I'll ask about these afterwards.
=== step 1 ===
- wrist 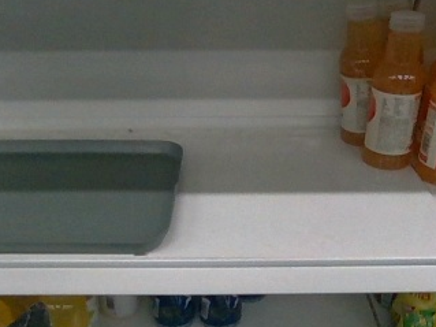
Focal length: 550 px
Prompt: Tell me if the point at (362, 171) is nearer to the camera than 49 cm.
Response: No.

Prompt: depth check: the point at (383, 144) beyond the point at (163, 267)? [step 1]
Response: Yes.

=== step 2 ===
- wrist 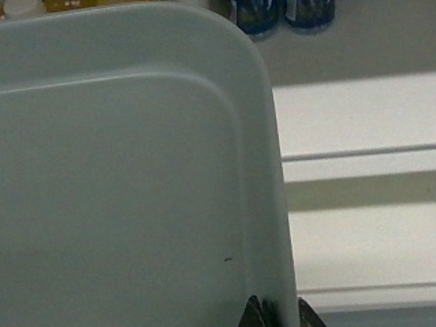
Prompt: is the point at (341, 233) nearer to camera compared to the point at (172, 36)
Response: No.

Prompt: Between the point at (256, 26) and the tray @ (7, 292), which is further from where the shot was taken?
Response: The point at (256, 26).

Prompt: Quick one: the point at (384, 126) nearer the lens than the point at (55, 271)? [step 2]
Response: No.

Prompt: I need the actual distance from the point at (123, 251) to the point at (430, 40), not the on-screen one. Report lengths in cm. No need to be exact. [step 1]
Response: Around 46 cm.

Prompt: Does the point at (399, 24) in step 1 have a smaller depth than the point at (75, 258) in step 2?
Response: No.

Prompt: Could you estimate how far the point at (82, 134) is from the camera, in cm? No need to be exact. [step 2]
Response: Around 14 cm.

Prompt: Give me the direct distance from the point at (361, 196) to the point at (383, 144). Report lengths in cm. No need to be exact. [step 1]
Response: Around 9 cm.

